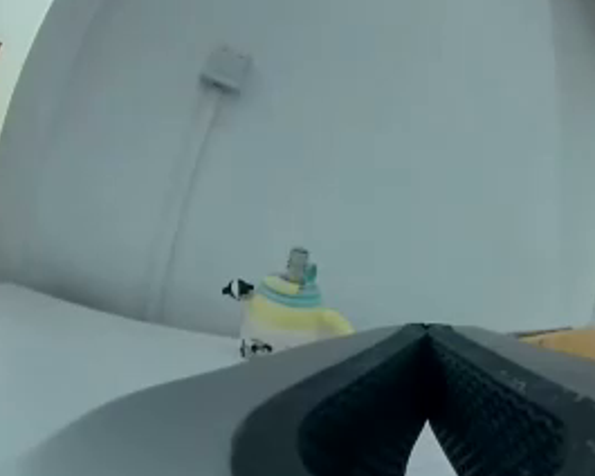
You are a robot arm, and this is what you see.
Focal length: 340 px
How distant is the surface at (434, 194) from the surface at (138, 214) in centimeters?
70.8 cm

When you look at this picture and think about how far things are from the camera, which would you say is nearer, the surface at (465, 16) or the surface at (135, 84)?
the surface at (135, 84)

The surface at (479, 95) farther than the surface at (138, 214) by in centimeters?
15.5 cm

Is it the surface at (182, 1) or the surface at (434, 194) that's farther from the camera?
the surface at (434, 194)

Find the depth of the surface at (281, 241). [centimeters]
77.7 cm

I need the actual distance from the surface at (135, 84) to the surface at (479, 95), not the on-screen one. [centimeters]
88.7 cm

